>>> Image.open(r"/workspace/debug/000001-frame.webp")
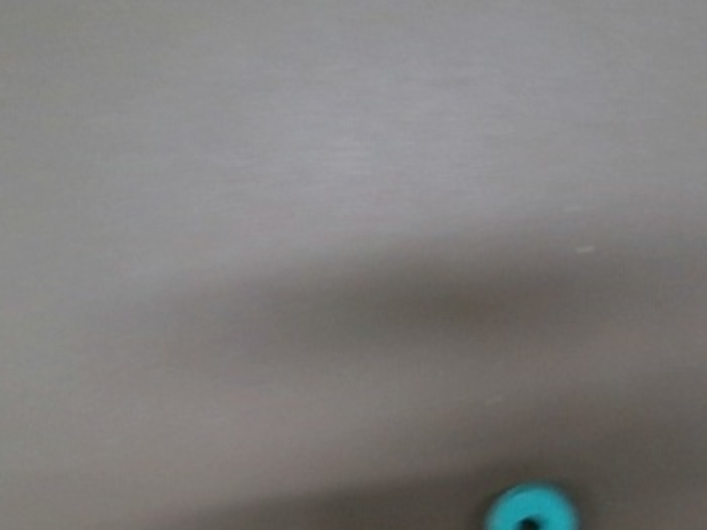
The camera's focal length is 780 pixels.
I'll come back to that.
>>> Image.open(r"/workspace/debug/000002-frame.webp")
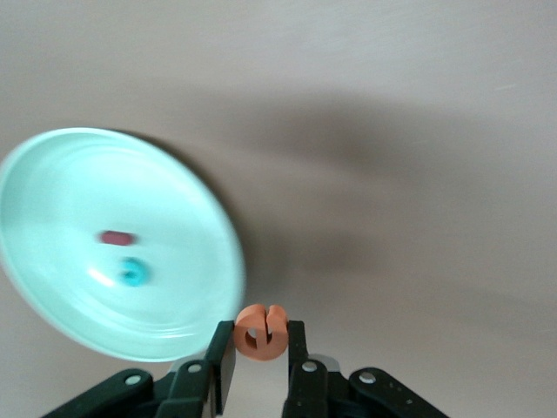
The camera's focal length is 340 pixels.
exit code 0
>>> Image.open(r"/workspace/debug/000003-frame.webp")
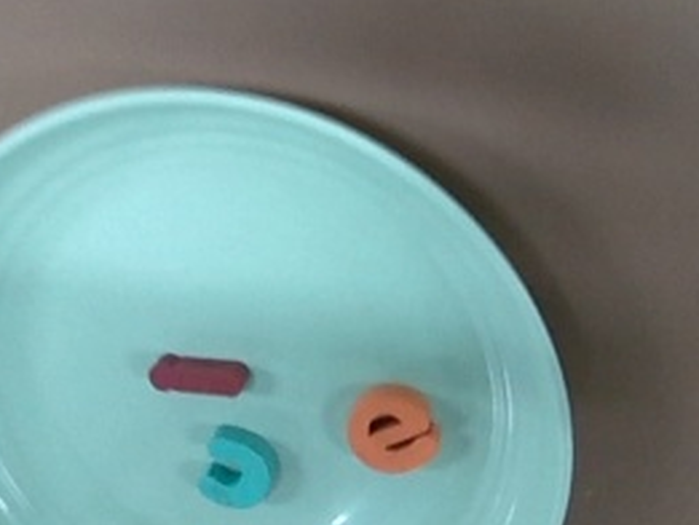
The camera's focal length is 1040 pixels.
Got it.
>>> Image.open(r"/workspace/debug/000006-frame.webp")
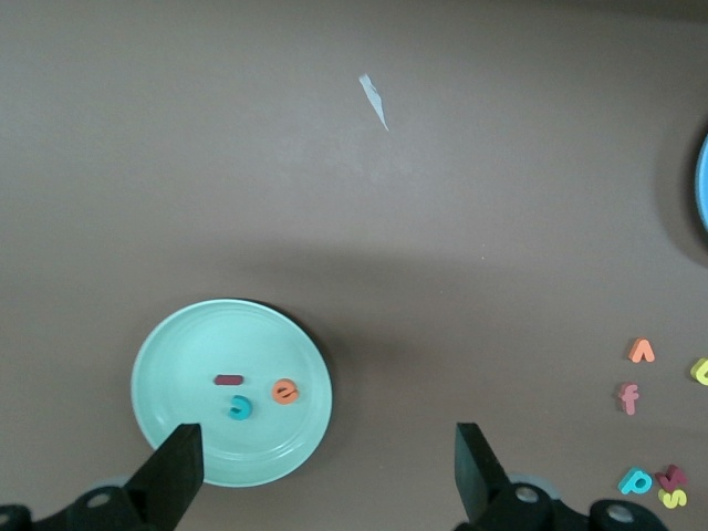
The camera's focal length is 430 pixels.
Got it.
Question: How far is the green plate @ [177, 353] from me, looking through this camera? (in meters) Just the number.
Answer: 0.432

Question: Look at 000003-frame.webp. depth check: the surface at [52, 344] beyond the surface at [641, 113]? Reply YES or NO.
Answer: YES

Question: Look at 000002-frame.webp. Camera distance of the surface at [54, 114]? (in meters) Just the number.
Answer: 0.240

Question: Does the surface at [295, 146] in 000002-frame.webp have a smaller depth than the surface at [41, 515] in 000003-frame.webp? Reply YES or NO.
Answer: YES

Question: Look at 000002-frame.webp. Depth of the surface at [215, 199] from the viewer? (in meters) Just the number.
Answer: 0.246

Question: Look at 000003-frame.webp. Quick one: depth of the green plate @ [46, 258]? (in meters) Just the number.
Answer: 0.297

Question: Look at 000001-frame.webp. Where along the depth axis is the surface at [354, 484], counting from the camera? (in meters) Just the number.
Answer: 0.240

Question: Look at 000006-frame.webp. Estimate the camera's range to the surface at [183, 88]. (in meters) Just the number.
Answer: 0.399

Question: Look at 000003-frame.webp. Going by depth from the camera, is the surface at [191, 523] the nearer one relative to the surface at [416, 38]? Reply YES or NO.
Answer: NO

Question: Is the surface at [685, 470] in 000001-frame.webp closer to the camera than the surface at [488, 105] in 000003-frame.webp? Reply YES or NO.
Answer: YES

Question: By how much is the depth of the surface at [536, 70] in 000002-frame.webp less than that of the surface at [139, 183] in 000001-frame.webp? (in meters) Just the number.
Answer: 0.057

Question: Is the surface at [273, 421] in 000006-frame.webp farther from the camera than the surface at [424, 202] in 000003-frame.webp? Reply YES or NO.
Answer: YES

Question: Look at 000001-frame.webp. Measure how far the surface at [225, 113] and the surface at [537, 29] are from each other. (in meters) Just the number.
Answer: 0.092

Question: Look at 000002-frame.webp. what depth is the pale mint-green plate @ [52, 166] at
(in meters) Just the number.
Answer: 0.243

